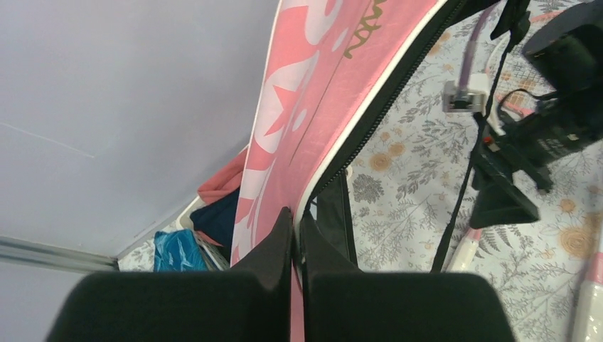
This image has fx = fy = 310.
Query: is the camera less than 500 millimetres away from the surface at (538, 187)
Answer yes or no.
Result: Yes.
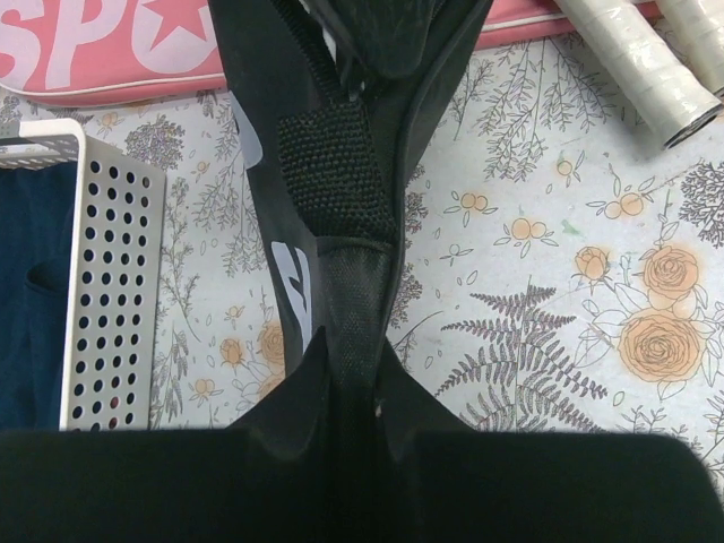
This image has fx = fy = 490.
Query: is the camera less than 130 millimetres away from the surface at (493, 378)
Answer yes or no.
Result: No.
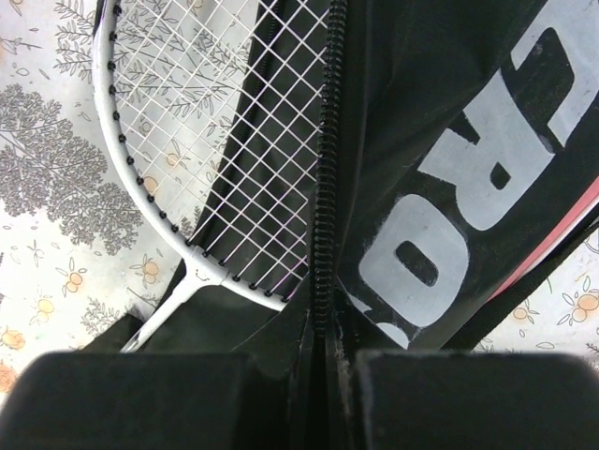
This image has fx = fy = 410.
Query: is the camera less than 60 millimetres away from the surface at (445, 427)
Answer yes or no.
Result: Yes.
